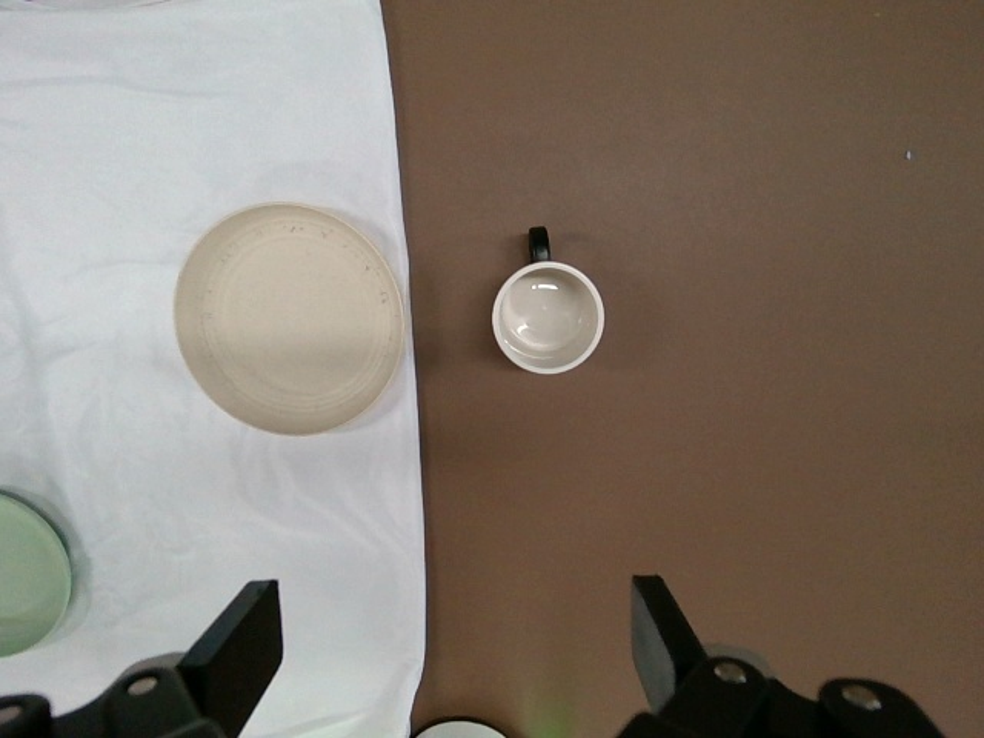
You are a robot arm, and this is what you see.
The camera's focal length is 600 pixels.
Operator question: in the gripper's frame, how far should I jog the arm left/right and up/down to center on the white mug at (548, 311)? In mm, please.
right 66 / up 69
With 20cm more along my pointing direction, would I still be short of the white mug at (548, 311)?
Yes.
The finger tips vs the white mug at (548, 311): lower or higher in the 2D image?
Lower.
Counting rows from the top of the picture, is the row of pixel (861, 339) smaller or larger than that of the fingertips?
Smaller.
